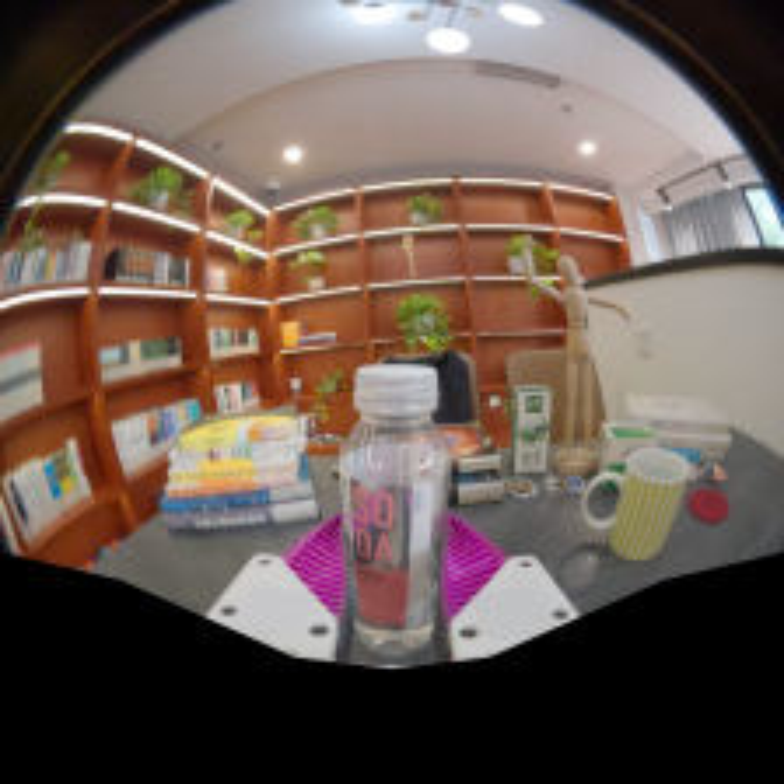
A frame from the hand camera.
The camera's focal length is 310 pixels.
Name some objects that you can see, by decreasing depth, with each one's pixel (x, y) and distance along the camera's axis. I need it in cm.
- wooden bookshelf: [281, 299], 247.3 cm
- green potted plant: [313, 260], 231.7 cm
- green potted plant: [425, 320], 221.8 cm
- green potted plant: [320, 222], 219.4 cm
- green potted plant: [421, 208], 209.7 cm
- beige chair: [544, 369], 100.2 cm
- green white box: [530, 407], 41.0 cm
- wooden mannequin figure: [579, 355], 38.7 cm
- book: [302, 509], 36.7 cm
- green white box: [617, 439], 32.0 cm

